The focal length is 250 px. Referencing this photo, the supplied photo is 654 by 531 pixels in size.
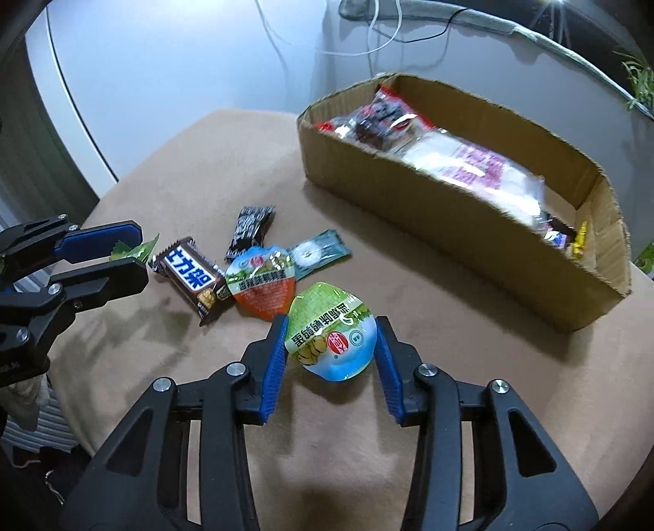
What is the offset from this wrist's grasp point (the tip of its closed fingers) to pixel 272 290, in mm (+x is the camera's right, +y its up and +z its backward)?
(-34, 17, -15)

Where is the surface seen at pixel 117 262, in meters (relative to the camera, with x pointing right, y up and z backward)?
(-0.096, -0.002, -0.084)

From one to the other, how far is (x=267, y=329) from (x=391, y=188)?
0.112m

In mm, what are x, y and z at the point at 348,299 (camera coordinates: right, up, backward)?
(9, -20, -119)

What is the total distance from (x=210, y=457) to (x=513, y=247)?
15.2 centimetres

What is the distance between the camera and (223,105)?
0.389 m

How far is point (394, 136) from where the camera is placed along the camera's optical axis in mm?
151

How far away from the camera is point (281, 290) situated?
0.146 meters

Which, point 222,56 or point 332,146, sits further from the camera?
point 222,56

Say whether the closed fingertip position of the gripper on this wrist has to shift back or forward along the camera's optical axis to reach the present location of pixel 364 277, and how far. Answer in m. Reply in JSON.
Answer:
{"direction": "forward", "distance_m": 0.028}

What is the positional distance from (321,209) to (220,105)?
37.3cm

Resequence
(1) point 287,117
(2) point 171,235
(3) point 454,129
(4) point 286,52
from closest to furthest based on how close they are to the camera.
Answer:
(2) point 171,235
(3) point 454,129
(1) point 287,117
(4) point 286,52

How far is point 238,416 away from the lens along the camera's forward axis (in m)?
0.062

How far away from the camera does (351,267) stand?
16.3 cm

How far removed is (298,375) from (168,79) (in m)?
0.448

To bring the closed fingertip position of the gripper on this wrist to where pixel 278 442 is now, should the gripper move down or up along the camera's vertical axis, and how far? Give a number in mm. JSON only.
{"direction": "down", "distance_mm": 60}

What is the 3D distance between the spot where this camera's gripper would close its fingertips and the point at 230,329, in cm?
6.3

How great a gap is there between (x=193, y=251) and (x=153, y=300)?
2.10 inches

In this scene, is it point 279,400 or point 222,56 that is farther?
point 222,56

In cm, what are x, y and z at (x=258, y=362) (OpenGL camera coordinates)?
(-2.6, -3.9, -8.5)

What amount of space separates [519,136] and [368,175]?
0.615ft

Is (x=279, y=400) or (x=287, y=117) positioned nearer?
(x=279, y=400)

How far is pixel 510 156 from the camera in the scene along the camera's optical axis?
0.201 metres

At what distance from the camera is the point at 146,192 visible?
9.47 inches

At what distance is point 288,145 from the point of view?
25.5 centimetres

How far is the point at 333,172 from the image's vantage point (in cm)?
17.4

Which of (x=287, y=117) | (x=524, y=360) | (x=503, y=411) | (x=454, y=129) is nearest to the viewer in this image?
(x=503, y=411)
